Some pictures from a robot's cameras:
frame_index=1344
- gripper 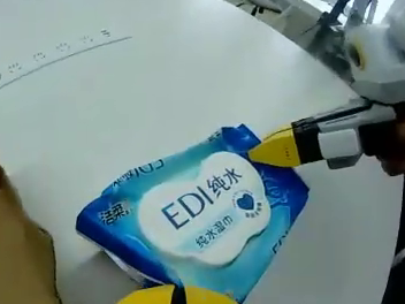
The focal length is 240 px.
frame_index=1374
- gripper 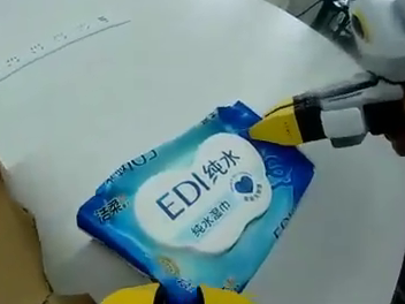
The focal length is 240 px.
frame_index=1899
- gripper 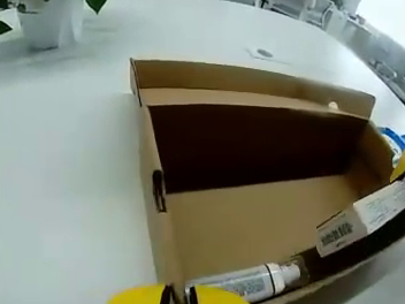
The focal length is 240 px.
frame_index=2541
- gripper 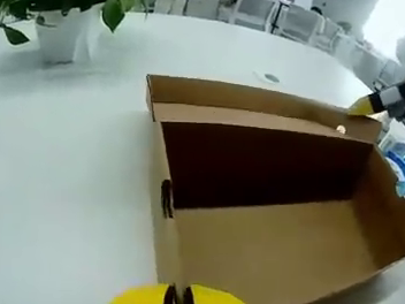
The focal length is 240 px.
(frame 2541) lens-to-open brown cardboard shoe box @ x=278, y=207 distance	259 mm.
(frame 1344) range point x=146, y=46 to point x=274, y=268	364 mm.
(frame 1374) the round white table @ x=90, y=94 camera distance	250 mm.
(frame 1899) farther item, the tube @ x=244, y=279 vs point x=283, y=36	Point x=283, y=36.
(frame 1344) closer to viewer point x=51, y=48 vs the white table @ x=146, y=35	Point x=51, y=48.
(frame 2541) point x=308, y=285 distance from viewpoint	193 mm.
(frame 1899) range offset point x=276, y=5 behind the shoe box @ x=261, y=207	2555 mm.
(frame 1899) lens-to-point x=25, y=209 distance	186 mm.
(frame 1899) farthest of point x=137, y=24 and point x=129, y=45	Point x=137, y=24.
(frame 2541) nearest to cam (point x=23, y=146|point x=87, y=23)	Point x=23, y=146.
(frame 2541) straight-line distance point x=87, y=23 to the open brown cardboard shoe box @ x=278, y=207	473 mm.
